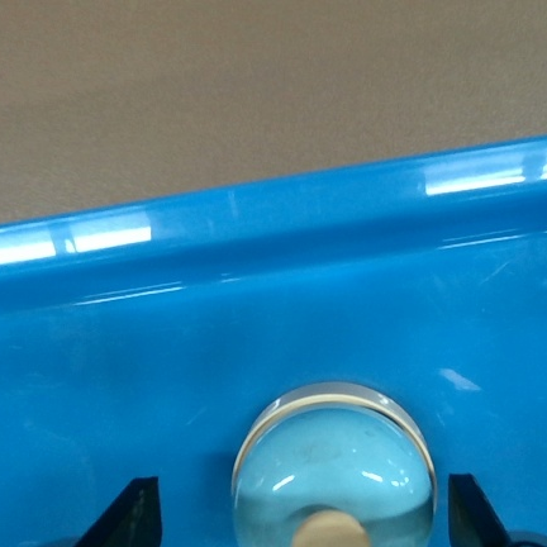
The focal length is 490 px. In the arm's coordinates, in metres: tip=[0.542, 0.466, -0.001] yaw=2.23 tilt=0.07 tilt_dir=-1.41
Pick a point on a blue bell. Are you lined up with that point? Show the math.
Blue bell: pixel (336, 486)
Spot straight below the gripper: (303, 484)
Offset right in the image ≈ 0.013 m
Offset up in the image ≈ 0.014 m
Image right, in the arm's axes = (cos(yaw), sin(yaw)) = (cos(2.23), sin(2.23)) = (-0.612, 0.790)
Image up, in the arm's axes = (-sin(yaw), cos(yaw)) = (-0.790, -0.612)
Move = offset right · image right + offset up · image up = 0.013 · (-0.612, 0.790) + 0.014 · (-0.790, -0.612) = (-0.019, 0.002) m
Goal = tip + move = (0.542, 0.466) + (-0.019, 0.002) = (0.523, 0.468) m
Distance to move = √((-0.019)² + 0.002²) = 0.019 m
Lined up (within 0.02 m)? 0.019 < 0.02, so yes
